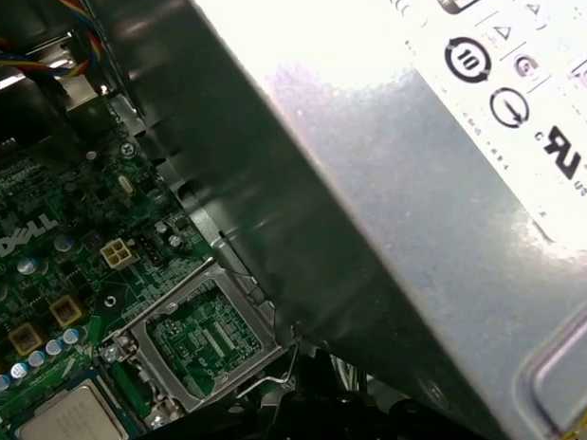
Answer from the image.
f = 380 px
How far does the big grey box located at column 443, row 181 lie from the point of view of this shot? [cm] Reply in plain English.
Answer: That's 4.5 centimetres.
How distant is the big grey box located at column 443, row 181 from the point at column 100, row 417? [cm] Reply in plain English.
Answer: Straight line: 16.7 centimetres.
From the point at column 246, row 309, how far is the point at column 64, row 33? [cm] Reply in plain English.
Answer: 13.7 centimetres
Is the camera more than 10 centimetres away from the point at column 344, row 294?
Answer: No
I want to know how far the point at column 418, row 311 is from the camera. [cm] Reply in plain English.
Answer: That's 4.2 centimetres.
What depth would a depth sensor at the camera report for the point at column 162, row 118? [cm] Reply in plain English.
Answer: Around 12.7 centimetres.
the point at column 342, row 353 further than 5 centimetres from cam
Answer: Yes
